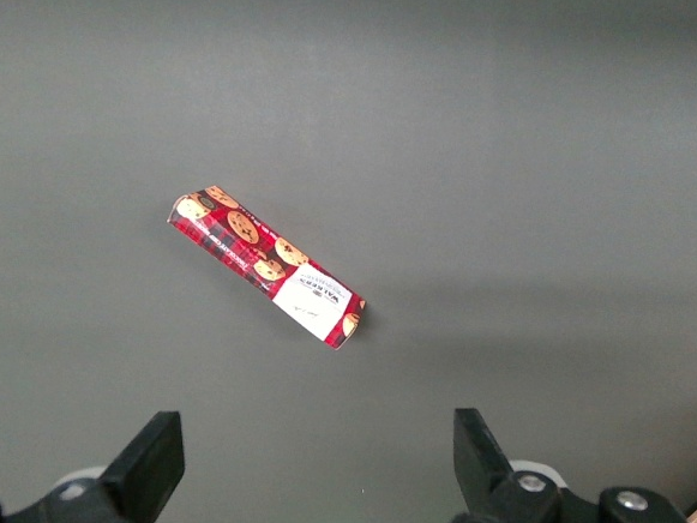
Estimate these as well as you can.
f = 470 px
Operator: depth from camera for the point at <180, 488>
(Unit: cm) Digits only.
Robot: 66.6
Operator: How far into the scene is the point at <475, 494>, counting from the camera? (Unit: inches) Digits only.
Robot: 4.5
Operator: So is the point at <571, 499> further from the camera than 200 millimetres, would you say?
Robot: Nope.
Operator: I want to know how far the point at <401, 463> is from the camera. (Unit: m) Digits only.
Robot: 0.635
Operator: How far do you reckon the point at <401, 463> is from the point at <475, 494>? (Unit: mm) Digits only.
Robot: 566
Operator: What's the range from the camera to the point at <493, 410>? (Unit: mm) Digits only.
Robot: 635
